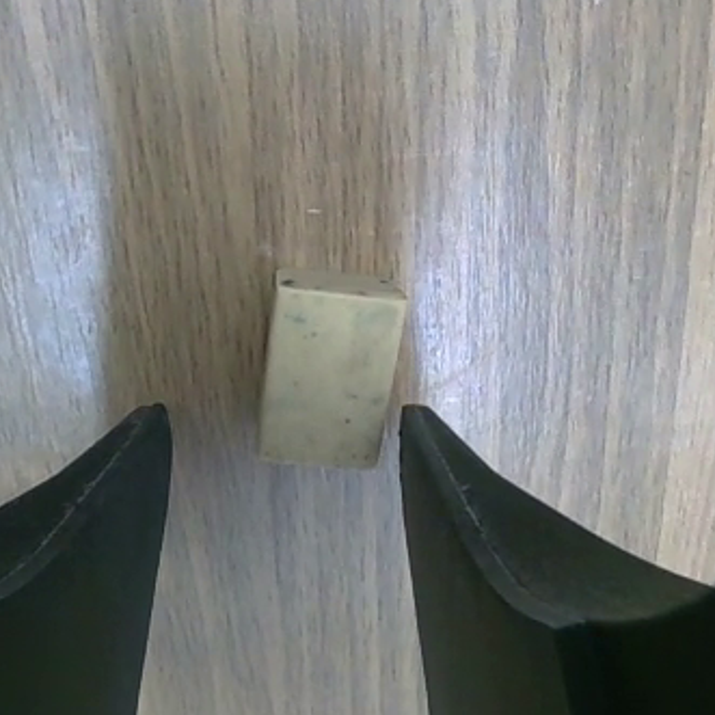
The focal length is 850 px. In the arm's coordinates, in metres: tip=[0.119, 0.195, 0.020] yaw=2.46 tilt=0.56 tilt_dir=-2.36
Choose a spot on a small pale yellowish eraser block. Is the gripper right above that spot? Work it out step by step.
Small pale yellowish eraser block: at (338, 320)
Going straight down, the gripper lands at: (282, 425)
Gap right in the picture: about 0.009 m
Gap up in the picture: about 0.020 m
Picture right, in the arm's axes = (cos(yaw), sin(yaw)) = (cos(2.46), sin(2.46)) = (-0.777, 0.630)
Picture up, in the arm's axes = (-sin(yaw), cos(yaw)) = (-0.630, -0.777)
Move = gap right * picture right + gap up * picture up = 0.009 * (-0.777, 0.630) + 0.020 * (-0.630, -0.777) = (-0.020, -0.010) m
Target = tip + move = (0.119, 0.195) + (-0.020, -0.010) = (0.099, 0.185) m
Length of the move = sqrt((-0.020)^2 + (-0.010)^2) = 0.022 m
Lined up (within 0.02 m)? 0.022 >= 0.02, so no
